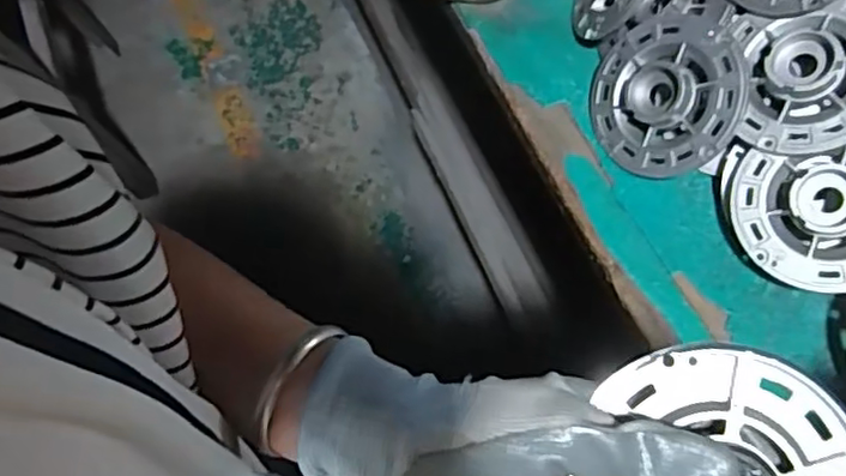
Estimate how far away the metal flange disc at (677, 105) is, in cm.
51.0
